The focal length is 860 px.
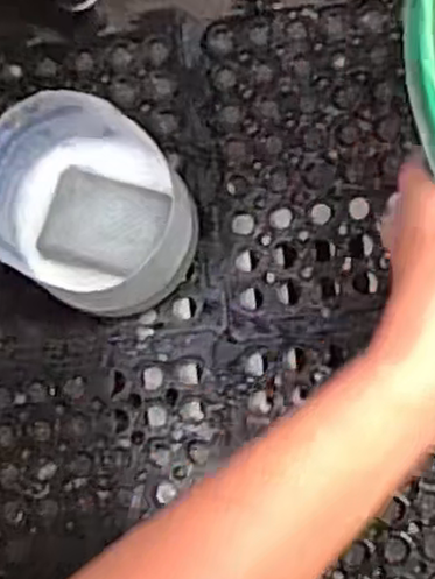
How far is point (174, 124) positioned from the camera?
78.0 cm

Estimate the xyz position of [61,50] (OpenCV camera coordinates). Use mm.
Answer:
(-138, -213, 814)

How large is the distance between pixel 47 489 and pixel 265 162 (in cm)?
34.0

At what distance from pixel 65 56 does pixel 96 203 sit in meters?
0.19

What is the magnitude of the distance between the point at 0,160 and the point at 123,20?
21.7 cm

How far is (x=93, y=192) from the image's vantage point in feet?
2.24

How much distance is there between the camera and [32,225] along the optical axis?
2.353 feet

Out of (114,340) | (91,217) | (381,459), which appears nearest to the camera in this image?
(381,459)

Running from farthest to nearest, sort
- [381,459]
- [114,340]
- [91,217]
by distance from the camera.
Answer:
[114,340]
[91,217]
[381,459]

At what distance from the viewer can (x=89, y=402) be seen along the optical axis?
29.71 inches

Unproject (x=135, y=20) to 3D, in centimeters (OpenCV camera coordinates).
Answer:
(-7.3, -24.5, 82.8)

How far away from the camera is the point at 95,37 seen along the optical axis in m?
0.81

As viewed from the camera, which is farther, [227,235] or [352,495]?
[227,235]

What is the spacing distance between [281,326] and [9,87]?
33.0cm

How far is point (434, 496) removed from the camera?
690 mm

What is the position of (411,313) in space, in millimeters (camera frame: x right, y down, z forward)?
(82, 10, 358)

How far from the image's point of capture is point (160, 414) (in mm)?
746

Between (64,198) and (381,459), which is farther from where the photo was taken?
(64,198)

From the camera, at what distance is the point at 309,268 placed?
2.465 ft

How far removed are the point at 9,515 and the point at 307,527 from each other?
0.46m

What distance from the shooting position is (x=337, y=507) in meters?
0.35

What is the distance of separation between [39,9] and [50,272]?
320 mm

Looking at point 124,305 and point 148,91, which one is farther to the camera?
point 148,91
